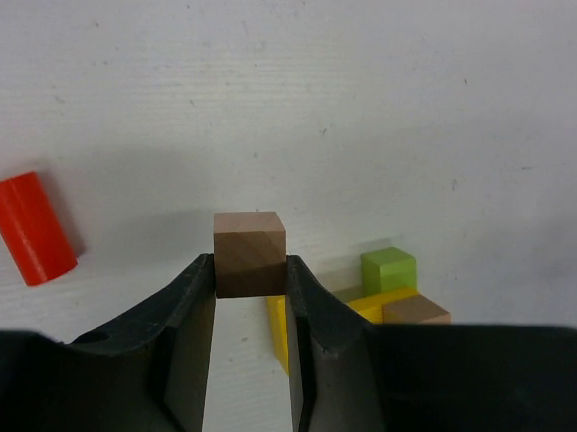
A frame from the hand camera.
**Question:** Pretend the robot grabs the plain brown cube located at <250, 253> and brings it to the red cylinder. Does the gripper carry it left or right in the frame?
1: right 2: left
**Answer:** 2

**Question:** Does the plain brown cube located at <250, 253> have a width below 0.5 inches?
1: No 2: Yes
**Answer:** 1

